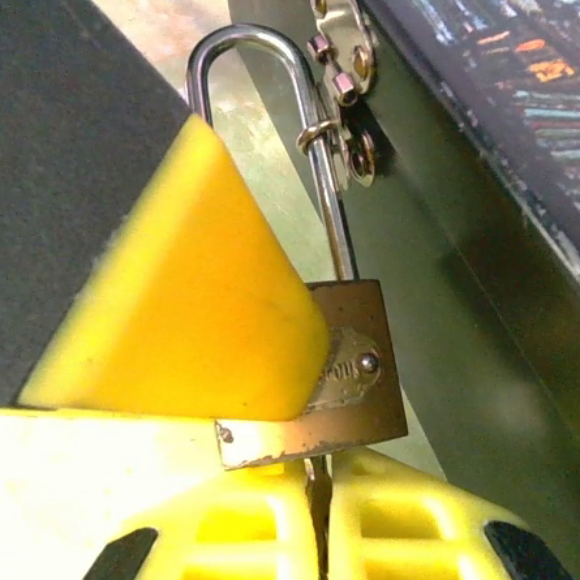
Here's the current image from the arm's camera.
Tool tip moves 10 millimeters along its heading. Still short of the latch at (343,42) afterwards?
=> Yes
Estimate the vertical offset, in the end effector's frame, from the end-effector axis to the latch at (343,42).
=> 71 millimeters up
